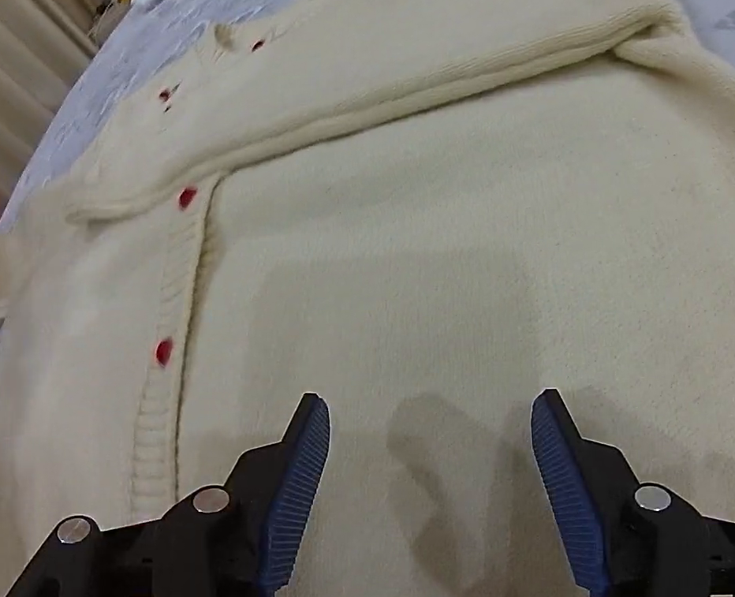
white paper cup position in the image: not in view
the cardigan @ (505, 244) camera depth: 14.9 centimetres
